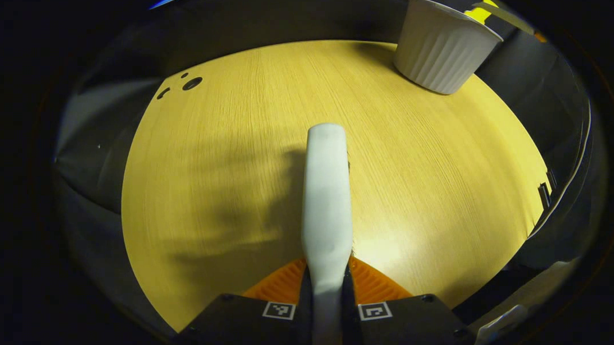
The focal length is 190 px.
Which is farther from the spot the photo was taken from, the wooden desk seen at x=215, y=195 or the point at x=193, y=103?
The point at x=193, y=103.

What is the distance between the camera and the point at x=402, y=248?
163 mm.

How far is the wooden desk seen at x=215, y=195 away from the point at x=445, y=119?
362 mm.

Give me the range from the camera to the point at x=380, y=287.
81 mm.

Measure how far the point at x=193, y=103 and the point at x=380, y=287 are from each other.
361 mm.

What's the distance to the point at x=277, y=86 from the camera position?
254 mm.

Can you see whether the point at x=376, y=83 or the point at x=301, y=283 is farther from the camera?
The point at x=376, y=83.

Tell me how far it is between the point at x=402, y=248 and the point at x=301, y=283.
128 mm.

